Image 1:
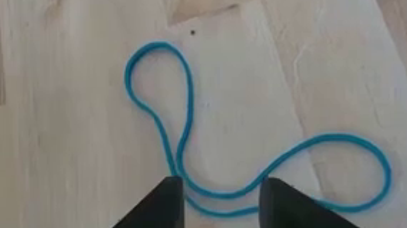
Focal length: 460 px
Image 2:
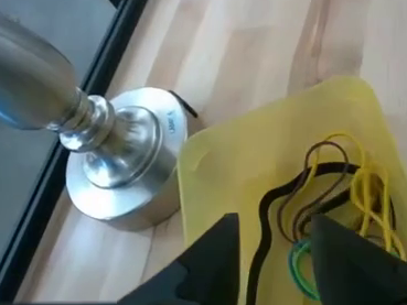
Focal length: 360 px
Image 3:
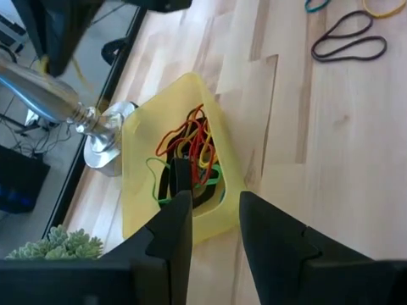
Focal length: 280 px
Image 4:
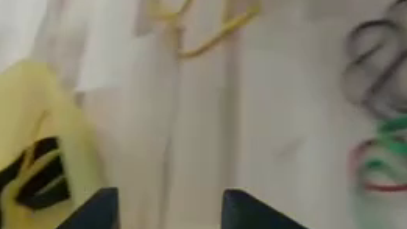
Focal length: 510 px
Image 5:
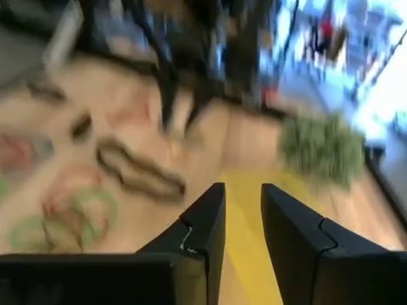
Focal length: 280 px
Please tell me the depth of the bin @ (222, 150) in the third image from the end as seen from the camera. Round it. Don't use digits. Eleven inches.
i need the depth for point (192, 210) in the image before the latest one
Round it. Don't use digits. Twelve inches.
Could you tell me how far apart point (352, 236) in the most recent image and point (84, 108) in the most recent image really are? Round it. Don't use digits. Twenty inches.
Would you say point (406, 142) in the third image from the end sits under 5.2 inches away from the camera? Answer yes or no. No.
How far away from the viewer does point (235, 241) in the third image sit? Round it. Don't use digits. Eleven inches.
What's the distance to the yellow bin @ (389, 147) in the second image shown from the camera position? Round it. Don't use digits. Seven inches.
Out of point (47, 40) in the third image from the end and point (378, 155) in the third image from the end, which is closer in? Point (47, 40) in the third image from the end.
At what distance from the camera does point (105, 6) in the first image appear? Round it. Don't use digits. Nine inches.
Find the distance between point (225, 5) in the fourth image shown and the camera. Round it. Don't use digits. Fifteen inches.
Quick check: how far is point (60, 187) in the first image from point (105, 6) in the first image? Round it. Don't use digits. Four inches.
